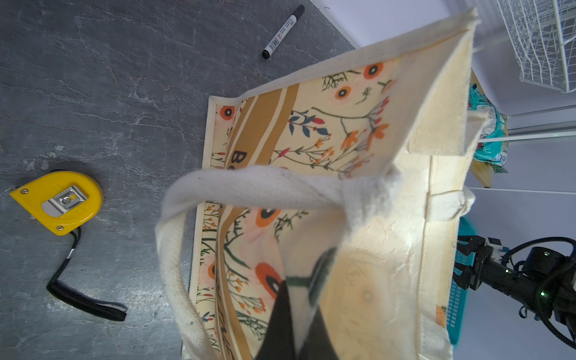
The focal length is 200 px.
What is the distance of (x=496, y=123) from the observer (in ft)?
1.405

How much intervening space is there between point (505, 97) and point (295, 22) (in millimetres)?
604

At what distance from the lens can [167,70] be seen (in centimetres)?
28.1

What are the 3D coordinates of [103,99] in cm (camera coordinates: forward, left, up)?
(24.6, 22.9, 8.9)

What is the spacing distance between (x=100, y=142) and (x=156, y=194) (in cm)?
8.5

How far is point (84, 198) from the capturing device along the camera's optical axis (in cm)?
22.1

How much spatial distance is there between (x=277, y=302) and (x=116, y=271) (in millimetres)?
291

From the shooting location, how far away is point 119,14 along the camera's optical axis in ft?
0.830

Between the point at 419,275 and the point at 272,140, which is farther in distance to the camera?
the point at 419,275

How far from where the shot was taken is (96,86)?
24.2 cm

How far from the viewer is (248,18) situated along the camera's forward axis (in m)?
0.344

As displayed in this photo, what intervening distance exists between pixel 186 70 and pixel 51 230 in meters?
0.235

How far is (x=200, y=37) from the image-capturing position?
30.4 cm

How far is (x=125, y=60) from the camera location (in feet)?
0.843

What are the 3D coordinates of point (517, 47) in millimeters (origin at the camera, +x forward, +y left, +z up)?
(297, -334, 180)

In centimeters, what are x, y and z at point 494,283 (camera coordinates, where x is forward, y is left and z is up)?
(46.8, -47.3, -22.9)

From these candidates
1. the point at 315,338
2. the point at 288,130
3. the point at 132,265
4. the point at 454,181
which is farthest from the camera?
the point at 132,265

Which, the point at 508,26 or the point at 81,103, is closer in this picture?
the point at 81,103

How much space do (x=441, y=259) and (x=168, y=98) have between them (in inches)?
15.77

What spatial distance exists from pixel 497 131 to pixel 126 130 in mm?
676

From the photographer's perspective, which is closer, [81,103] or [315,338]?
[315,338]

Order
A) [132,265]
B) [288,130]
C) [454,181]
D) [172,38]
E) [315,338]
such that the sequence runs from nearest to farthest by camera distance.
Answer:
[315,338] → [288,130] → [454,181] → [132,265] → [172,38]

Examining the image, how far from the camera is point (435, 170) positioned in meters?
0.203
